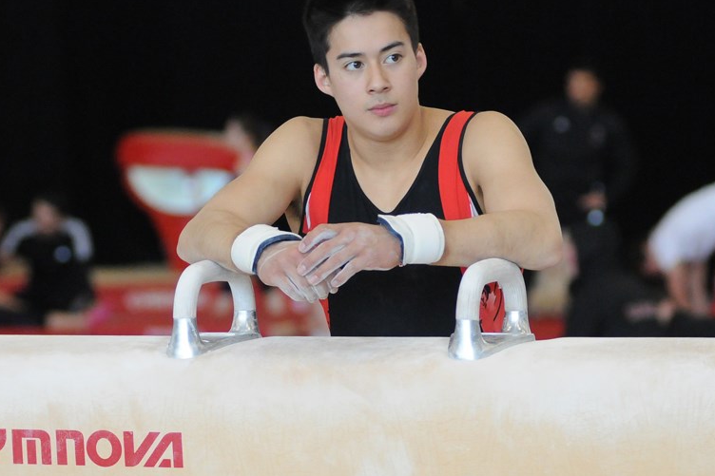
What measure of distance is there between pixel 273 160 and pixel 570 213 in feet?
36.9

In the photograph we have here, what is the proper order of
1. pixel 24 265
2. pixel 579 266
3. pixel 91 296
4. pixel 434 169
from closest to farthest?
1. pixel 434 169
2. pixel 579 266
3. pixel 91 296
4. pixel 24 265

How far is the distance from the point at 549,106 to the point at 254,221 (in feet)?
38.5

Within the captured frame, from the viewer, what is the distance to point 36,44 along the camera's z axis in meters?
22.6

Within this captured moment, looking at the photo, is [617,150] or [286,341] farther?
[617,150]

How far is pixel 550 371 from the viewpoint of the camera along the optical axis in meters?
3.56

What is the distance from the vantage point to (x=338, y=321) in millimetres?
4894

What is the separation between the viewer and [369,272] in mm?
4762

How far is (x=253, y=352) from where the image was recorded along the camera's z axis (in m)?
3.88

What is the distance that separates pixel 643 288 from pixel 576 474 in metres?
7.26

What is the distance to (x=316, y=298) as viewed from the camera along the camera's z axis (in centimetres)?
385

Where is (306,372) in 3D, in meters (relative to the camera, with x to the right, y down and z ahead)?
(-0.08, 0.21, 3.73)

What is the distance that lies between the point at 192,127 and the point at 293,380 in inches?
761

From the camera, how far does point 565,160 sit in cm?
1596

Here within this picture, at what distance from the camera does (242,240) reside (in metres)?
4.01

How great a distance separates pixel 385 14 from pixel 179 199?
10187 mm

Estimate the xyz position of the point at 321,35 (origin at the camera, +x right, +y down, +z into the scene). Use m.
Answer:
(-0.07, -0.38, 4.47)

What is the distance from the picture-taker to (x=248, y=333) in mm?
4349

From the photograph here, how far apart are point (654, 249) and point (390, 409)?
1196 centimetres

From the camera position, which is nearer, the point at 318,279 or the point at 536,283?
the point at 318,279

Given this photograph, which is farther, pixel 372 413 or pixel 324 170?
pixel 324 170

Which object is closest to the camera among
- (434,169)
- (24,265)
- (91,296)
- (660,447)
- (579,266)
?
(660,447)

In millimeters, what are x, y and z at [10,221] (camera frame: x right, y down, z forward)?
(-3280, -153, 22678)
